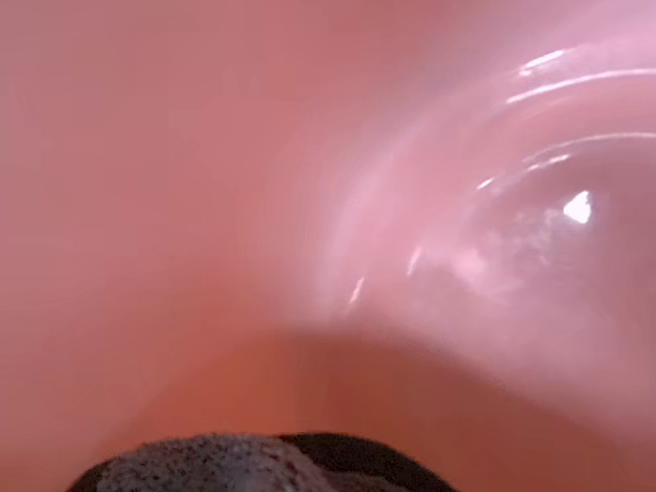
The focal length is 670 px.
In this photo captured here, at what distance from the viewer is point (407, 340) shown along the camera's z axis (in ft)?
0.501

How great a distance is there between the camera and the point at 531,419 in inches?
5.69

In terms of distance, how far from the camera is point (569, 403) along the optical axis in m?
0.143

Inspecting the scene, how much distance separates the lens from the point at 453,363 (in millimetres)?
150

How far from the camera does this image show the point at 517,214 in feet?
0.477

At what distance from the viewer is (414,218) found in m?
0.151
